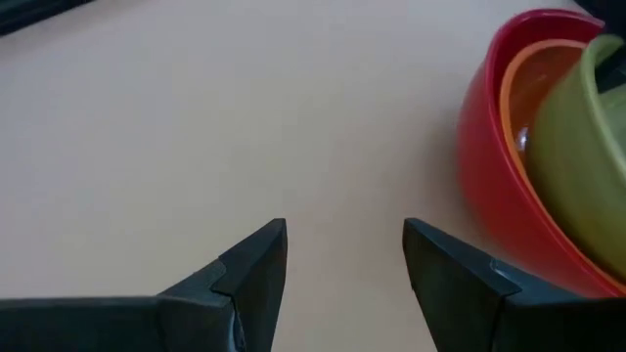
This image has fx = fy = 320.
Prompt: If the lime green bowl at (577, 141) were pushed directly away from the centre of the photo, which way would it move in the image, left or right?
Response: Right

Prompt: Does the part of the lime green bowl at (577, 141) fall inside the right half of the frame?
Response: Yes

